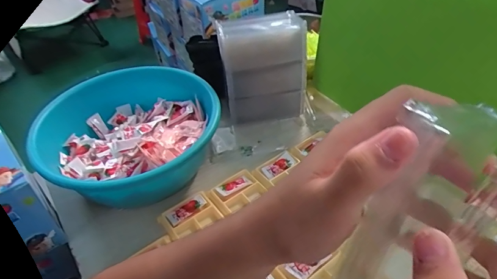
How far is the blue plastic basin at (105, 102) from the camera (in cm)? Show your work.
Opposite edges: (27, 134), (214, 134)
Actual size: about 29.9 cm
Apparent size = 214 - 27 = 187 px
Focal length: about 340 px
Distance = focal length * actual size / apparent size = 340 * 29.9 / 187 = 54.4 cm
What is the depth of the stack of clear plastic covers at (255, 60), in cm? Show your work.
Opposite edges: (262, 15), (262, 120)
Actual size: about 18.8 cm
Apparent size = 120 - 15 = 105 px
Distance = focal length * actual size / apparent size = 340 * 18.8 / 105 = 60.9 cm
